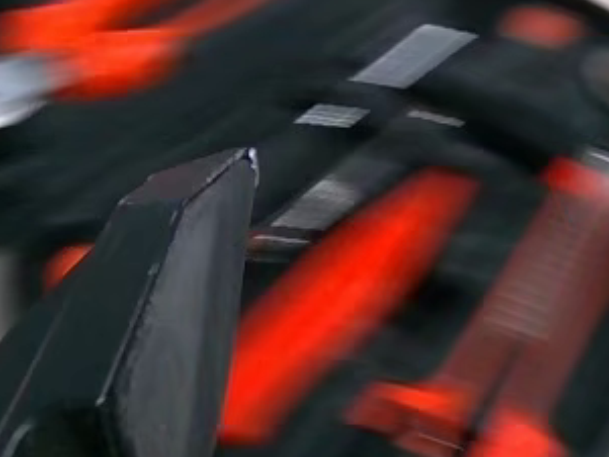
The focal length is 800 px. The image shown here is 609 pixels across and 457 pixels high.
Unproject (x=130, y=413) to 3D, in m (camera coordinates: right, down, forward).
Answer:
(-0.013, 0.014, 0.066)

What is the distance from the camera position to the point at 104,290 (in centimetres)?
7.2

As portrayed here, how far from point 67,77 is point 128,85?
0.051ft

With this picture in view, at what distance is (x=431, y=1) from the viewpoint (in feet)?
0.96

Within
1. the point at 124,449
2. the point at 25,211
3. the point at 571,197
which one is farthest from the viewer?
the point at 571,197

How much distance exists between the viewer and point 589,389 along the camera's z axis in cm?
19.0

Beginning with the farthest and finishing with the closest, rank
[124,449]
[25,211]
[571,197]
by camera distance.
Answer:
[571,197]
[25,211]
[124,449]

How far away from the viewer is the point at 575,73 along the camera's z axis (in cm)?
27.7

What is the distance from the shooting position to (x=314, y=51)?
253 millimetres

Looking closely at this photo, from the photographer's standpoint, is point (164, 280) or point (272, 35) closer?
point (164, 280)

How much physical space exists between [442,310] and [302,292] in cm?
3.6

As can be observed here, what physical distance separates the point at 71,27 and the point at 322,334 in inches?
4.54

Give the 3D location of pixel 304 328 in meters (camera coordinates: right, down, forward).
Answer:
(0.000, 0.023, 0.190)

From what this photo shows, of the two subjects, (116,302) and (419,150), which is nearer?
(116,302)

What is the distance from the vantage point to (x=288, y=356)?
0.18 meters

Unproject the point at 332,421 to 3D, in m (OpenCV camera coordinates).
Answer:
(0.006, 0.041, 0.177)

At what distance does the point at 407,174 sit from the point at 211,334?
15.0cm

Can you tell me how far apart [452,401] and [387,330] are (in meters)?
0.02

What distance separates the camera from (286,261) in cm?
20.3

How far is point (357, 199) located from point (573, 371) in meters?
0.07

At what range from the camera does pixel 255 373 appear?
7.07 inches

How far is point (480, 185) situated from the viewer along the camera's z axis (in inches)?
9.16

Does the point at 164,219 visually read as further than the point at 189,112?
No
